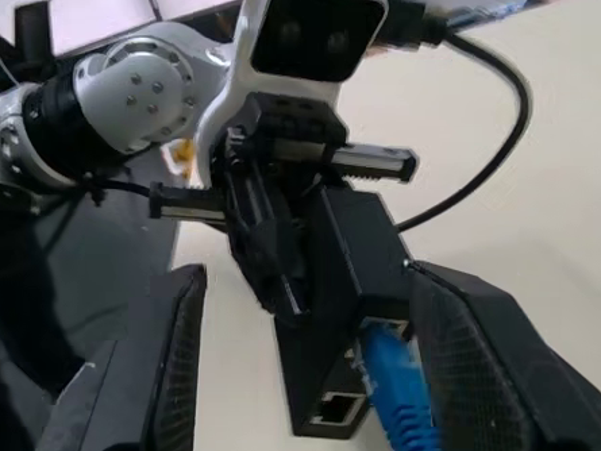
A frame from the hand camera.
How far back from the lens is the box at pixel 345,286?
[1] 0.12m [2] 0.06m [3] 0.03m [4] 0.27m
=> [1]
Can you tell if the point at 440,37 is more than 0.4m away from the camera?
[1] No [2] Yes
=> [1]
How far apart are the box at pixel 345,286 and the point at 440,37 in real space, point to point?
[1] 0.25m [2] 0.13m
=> [2]
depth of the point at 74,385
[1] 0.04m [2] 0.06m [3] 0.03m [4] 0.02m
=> [2]
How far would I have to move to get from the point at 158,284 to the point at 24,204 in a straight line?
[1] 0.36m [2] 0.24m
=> [2]
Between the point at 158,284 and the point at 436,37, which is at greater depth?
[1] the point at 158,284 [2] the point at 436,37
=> [2]
